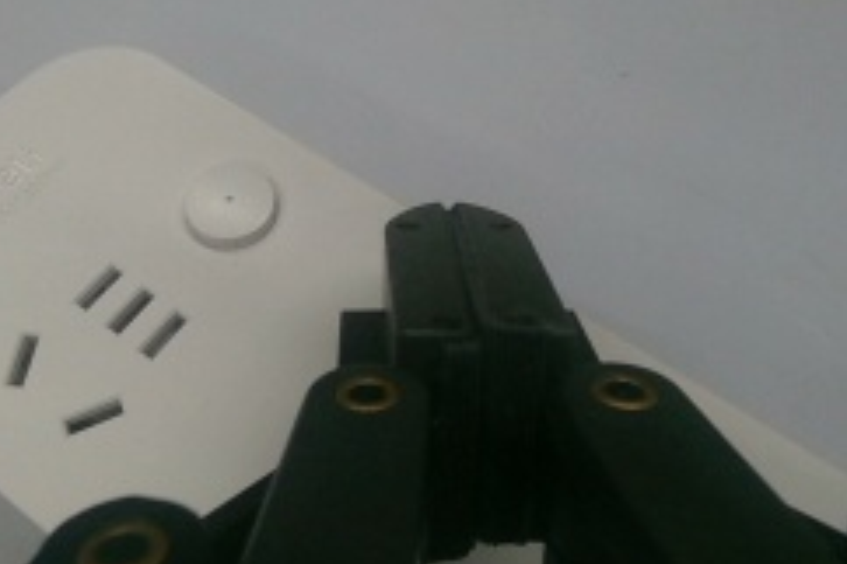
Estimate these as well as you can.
the round button at pixel (232, 201) span across: 15 millimetres
